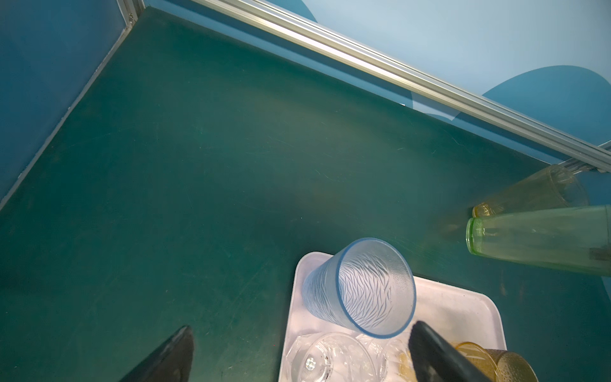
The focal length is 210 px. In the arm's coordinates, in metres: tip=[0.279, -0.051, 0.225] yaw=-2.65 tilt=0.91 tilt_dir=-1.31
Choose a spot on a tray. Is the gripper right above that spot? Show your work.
Tray: at (459, 312)
Spot straight below the gripper: (254, 320)
Offset right in the image: about 0.349 m
Offset up in the image: about 0.006 m
Image right, in the arm's axes = (cos(yaw), sin(yaw)) = (cos(-2.65), sin(-2.65)) = (-0.882, -0.472)
Image up, in the arm's axes = (-sin(yaw), cos(yaw)) = (0.472, -0.882)
Move = offset right * image right + offset up * image up = 0.349 * (-0.882, -0.472) + 0.006 * (0.472, -0.882) = (-0.305, -0.170) m
Goal = tip + move = (0.279, -0.051) + (-0.305, -0.170) = (-0.026, -0.221) m
Length of the move = sqrt((-0.305)^2 + (-0.170)^2) = 0.349 m
Lined up (within 0.02 m)? 0.349 >= 0.02, so no
